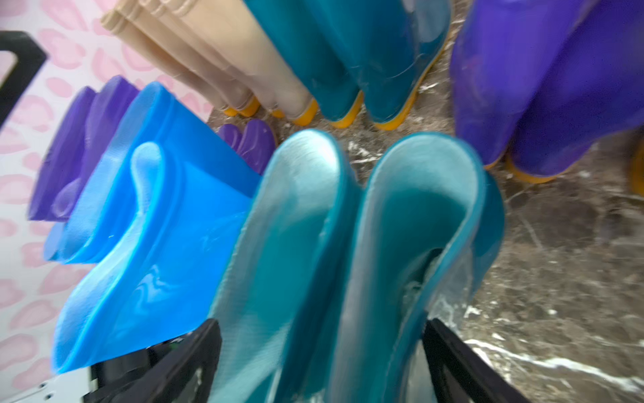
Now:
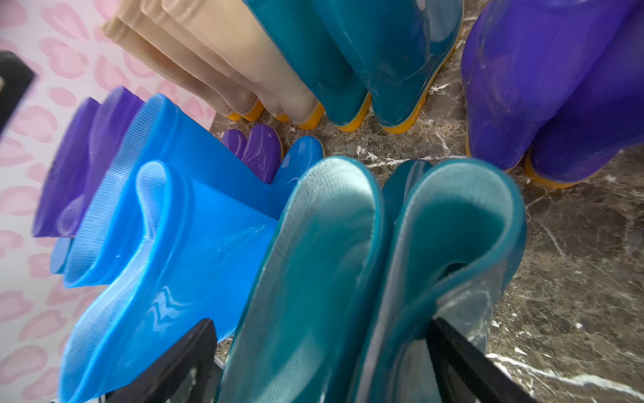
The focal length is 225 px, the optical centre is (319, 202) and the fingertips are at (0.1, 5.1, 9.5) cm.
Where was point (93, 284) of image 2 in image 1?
[86, 262]
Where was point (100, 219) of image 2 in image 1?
[95, 200]
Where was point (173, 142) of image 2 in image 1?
[167, 127]
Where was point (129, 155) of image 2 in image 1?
[125, 139]
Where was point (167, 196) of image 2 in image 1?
[159, 178]
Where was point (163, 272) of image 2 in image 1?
[151, 252]
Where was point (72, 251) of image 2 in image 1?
[67, 230]
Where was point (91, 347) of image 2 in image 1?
[84, 319]
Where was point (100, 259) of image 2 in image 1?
[93, 238]
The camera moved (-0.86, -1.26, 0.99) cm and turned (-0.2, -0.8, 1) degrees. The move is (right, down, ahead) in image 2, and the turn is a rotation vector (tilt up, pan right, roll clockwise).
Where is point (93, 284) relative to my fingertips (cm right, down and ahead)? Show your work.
In image 1: (86, 262)
Lens distortion: small, but non-square pixels can throw off triangulation
Depth by eye ~ 18.8 cm
Right of the camera ~ -19.0 cm
Down from the camera ~ 6.4 cm
From the fingertips = (right, down, depth) - fingertips = (-19.0, 6.4, 18.8) - (0.1, 5.1, 9.5) = (-19.1, 1.3, 9.3) cm
Would the fingertips close on that exact spot? no
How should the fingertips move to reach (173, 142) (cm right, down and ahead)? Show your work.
In image 1: (167, 127)
Lens distortion: small, but non-square pixels can throw off triangulation
Depth by eye ~ 19.9 cm
Right of the camera ~ -12.9 cm
Down from the camera ~ -4.9 cm
From the fingertips = (right, down, depth) - fingertips = (-12.9, -4.9, 19.9) - (0.1, 5.1, 9.5) = (-13.0, -10.0, 10.4) cm
Would the fingertips close on that exact spot? no
